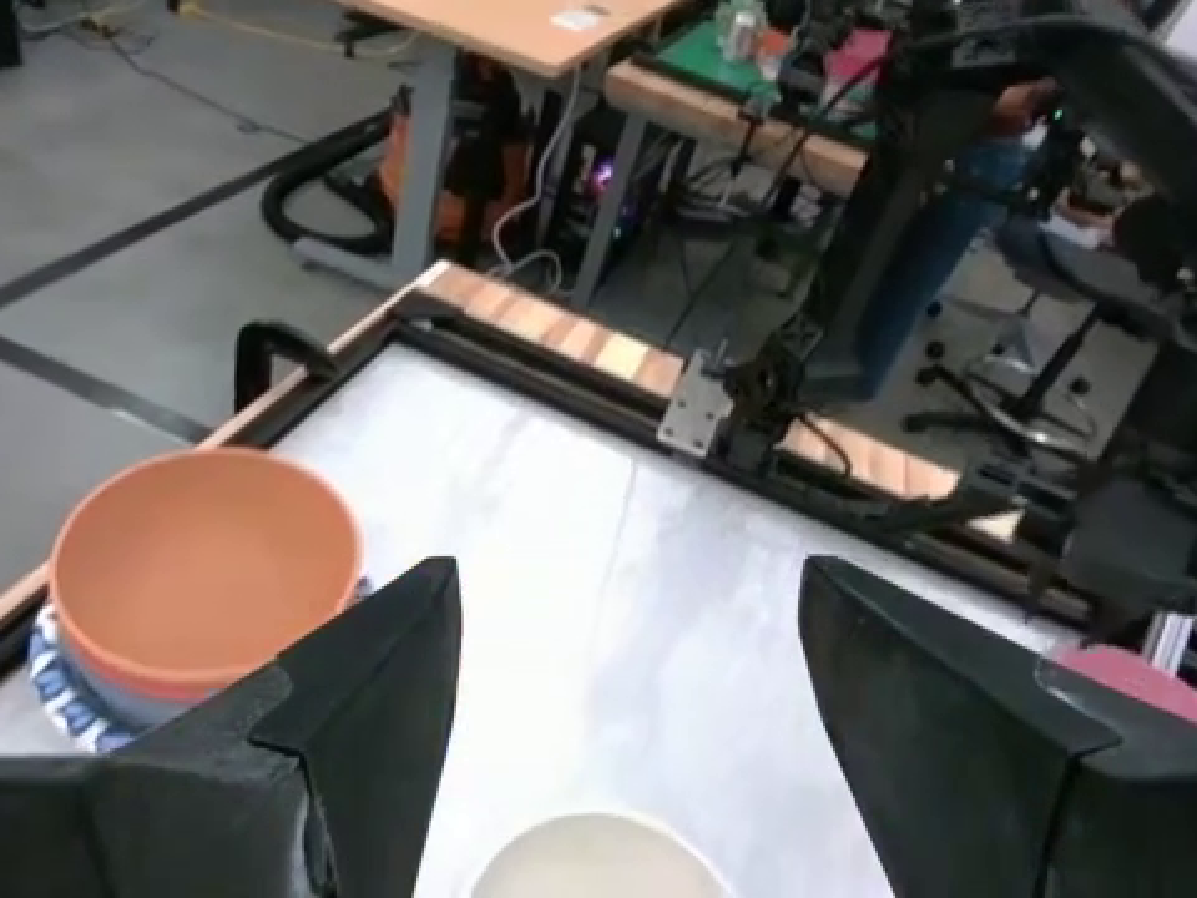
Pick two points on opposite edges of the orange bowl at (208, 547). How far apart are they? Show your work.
Actual size ≈ 15.4 cm
Edge pixels: (69, 650), (322, 481)
Size in pixels = √((322 − 69)² + (650 − 481)²) = 304 px
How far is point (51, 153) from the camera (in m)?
2.59
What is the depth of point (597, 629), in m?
0.61
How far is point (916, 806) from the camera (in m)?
0.08
